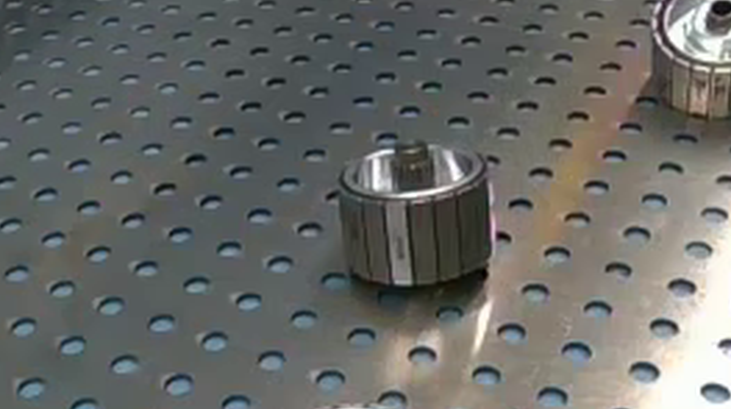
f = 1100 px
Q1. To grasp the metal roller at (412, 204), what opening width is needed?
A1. 34 mm

